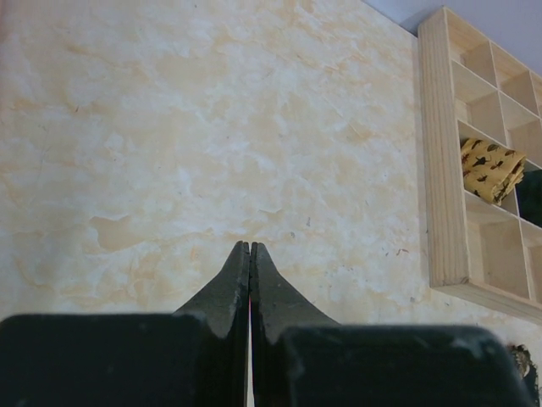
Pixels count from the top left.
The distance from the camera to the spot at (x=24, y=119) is 27.1 centimetres.
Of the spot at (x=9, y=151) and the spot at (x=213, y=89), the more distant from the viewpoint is the spot at (x=213, y=89).
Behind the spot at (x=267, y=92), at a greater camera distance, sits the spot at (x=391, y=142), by 8.3 centimetres.
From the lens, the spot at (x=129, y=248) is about 28.2 centimetres away.
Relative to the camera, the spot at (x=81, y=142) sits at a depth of 28.8 centimetres.
